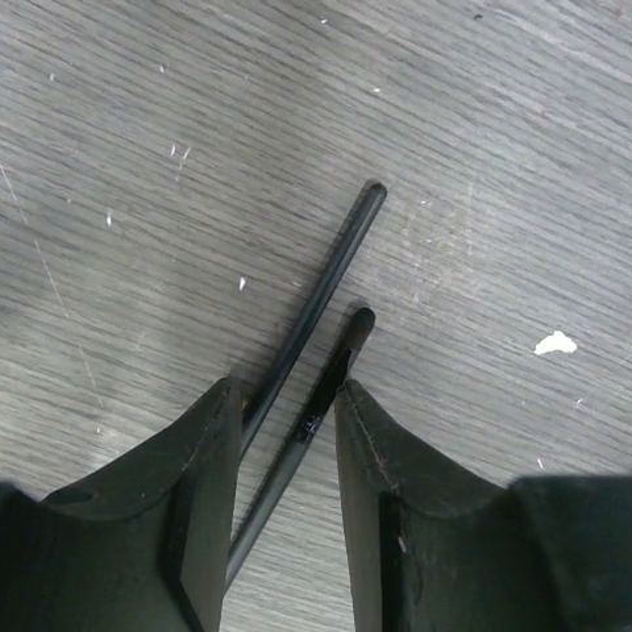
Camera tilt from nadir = 22°
